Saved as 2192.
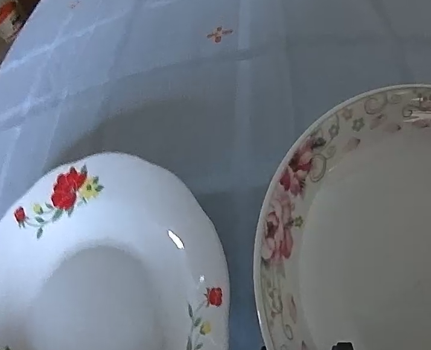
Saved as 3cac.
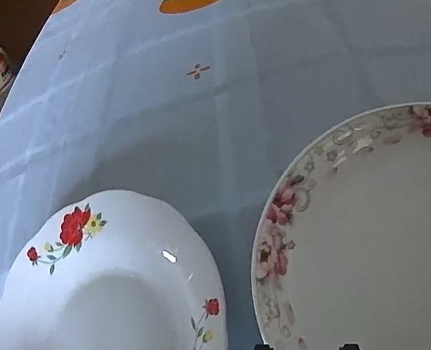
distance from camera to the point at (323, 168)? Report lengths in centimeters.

Approx. 18.0 cm

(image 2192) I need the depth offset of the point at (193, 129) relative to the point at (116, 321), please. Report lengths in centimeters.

Approx. 5.0 cm

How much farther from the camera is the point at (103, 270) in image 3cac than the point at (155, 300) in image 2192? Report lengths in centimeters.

4.6 cm

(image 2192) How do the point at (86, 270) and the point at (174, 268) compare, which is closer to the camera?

The point at (174, 268)

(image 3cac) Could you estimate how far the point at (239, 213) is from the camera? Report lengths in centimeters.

Approx. 21.8 cm

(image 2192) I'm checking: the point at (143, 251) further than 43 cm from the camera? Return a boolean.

False

